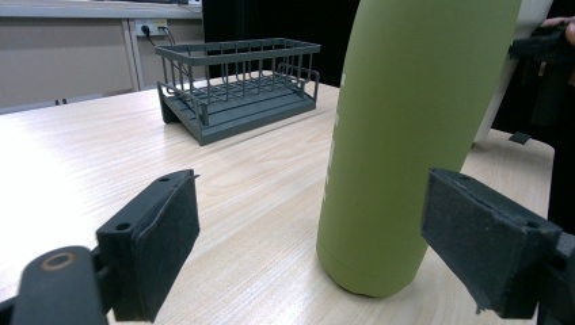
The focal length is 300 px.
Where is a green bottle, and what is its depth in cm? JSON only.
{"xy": [427, 46], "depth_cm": 11.2}
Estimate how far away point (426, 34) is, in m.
0.110
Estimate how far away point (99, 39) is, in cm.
141.8
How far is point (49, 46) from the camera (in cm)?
129.2
